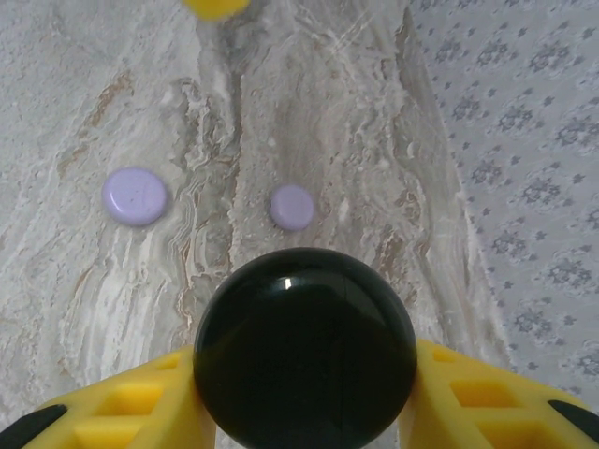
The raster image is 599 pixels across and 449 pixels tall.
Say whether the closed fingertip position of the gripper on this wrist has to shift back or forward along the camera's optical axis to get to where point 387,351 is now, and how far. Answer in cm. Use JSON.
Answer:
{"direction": "back", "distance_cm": 1.7}

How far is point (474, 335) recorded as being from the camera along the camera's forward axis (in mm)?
487

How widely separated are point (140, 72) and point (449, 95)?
1.633 ft

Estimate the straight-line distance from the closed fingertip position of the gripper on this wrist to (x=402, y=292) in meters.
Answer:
0.37

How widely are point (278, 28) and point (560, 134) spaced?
399mm

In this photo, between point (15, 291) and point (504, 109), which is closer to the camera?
point (15, 291)

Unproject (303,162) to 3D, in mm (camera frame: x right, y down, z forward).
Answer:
(3, -71, 422)

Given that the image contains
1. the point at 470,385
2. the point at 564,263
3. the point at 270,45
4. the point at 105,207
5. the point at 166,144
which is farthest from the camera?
the point at 564,263

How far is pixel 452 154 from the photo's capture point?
0.60 m

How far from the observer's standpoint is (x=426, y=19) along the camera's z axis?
0.66 metres

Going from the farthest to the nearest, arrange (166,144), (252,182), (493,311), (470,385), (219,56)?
(493,311), (219,56), (252,182), (166,144), (470,385)

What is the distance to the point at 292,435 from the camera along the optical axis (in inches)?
3.06

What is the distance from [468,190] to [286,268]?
583 millimetres

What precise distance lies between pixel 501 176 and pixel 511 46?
0.634 feet

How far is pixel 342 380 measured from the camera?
0.08 meters

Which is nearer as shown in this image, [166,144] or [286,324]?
[286,324]

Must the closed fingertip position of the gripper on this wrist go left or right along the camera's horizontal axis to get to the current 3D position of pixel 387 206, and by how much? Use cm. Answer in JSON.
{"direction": "right", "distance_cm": 11.1}

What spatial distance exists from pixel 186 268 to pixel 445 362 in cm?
27.0

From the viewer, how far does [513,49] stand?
1.758ft

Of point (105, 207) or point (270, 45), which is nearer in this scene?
point (105, 207)

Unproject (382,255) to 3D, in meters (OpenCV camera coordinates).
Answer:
(0.098, 0.039, 0.443)

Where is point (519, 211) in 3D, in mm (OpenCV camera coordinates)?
(318, -18, 528)

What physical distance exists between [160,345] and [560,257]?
0.50m

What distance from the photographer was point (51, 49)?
0.31 m

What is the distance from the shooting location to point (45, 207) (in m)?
0.27

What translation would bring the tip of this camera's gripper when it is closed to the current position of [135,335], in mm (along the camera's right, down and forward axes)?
(-129, 50, 186)

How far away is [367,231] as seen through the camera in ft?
1.45
